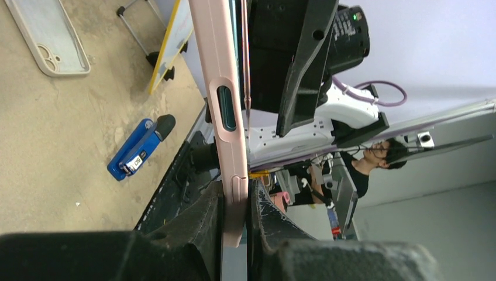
The pink-edged phone located at (225, 88) appears at a camera distance of 8.8 centimetres.
The remaining forward travel before the fingers are even with the pale translucent phone case located at (47, 35) is 25.5 centimetres.
The lateral shift required before the jaws line up with the pale translucent phone case located at (47, 35) is 27.1 centimetres to the left.
